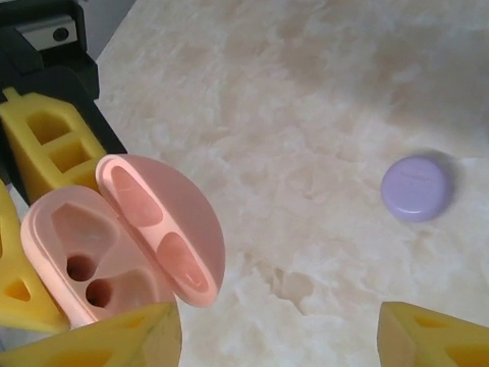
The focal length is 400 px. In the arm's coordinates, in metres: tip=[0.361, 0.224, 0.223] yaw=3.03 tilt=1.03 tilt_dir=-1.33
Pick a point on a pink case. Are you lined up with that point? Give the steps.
Pink case: pixel (124, 250)
Spot straight below the gripper: (442, 358)
Gap right in the image ≈ -0.041 m
Gap up in the image ≈ 0.020 m
Image right, in the arm's axes = (cos(yaw), sin(yaw)) = (cos(3.03), sin(3.03)) = (-0.994, 0.111)
Image up, in the arm's axes = (-sin(yaw), cos(yaw)) = (-0.111, -0.994)
Move = gap right * image right + gap up * image up = -0.041 * (-0.994, 0.111) + 0.020 * (-0.111, -0.994) = (0.039, -0.024) m
New position = tip + move = (0.361, 0.224) + (0.039, -0.024) = (0.400, 0.200) m
Length of the move = sqrt(0.039^2 + (-0.024)^2) = 0.046 m
Lined up (within 0.02 m)? 0.046 >= 0.02, so no
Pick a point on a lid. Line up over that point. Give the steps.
Lid: pixel (158, 201)
Spot straight below the gripper: (442, 358)
Gap right in the image ≈ -0.028 m
Gap up in the image ≈ 0.030 m
Image right, in the arm's axes = (cos(yaw), sin(yaw)) = (cos(3.03), sin(3.03)) = (-0.994, 0.111)
Image up, in the arm's axes = (-sin(yaw), cos(yaw)) = (-0.111, -0.994)
Move = gap right * image right + gap up * image up = -0.028 * (-0.994, 0.111) + 0.030 * (-0.111, -0.994) = (0.025, -0.033) m
New position = tip + move = (0.361, 0.224) + (0.025, -0.033) = (0.386, 0.191) m
Length of the move = sqrt(0.025^2 + (-0.033)^2) = 0.041 m
Lined up to begin with (within 0.02 m)? 0.041 >= 0.02, so no
